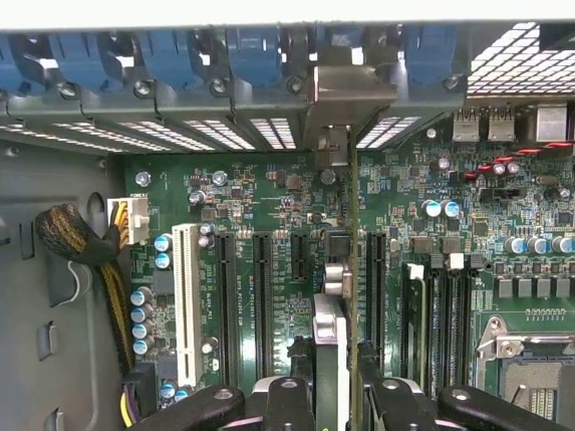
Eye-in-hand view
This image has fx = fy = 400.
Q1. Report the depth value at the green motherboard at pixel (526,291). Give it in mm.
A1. It's about 211mm away.

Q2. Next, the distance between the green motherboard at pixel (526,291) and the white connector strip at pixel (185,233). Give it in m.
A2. It comes to 0.18m.

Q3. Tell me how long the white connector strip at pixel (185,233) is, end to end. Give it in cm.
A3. It's about 9cm long.

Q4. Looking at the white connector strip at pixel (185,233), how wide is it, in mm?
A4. About 13mm across.

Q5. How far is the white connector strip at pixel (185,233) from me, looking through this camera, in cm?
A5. Roughly 20cm from the viewpoint.

